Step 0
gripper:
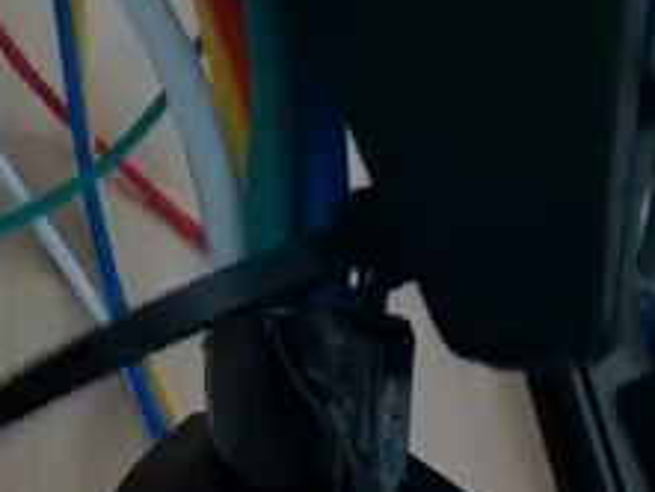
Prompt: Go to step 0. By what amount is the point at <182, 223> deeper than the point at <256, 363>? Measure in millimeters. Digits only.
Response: 227

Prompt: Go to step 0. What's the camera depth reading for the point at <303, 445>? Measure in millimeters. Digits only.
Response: 83

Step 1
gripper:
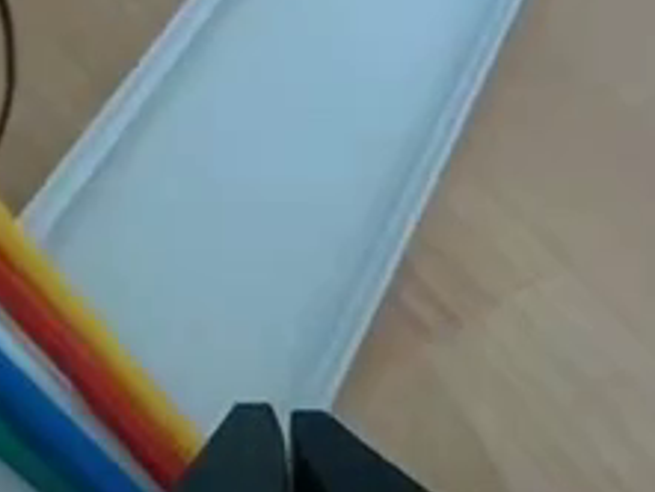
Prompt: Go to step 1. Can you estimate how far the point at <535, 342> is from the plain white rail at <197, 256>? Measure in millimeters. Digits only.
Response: 52

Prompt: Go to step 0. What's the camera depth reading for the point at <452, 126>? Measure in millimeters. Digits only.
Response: 85

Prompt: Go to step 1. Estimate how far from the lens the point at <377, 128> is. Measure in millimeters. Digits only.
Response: 170

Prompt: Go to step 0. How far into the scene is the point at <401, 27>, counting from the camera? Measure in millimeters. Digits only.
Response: 83

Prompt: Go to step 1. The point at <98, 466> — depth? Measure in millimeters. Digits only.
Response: 121

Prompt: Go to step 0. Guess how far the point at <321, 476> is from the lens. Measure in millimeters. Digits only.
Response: 83

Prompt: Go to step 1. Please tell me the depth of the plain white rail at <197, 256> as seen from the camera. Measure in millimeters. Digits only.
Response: 149

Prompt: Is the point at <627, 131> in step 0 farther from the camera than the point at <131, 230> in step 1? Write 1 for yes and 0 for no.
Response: 0

